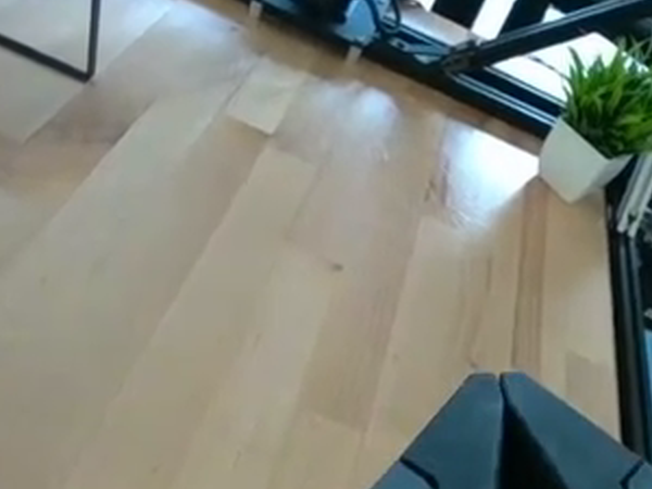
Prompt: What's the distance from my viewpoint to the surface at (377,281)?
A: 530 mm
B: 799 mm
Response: A

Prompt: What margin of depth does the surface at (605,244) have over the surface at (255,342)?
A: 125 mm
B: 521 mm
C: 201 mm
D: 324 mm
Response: C

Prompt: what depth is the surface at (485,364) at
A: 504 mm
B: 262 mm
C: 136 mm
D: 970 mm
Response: A

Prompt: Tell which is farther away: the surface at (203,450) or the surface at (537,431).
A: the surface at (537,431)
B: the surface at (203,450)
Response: B

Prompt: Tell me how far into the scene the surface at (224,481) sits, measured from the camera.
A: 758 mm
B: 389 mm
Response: B

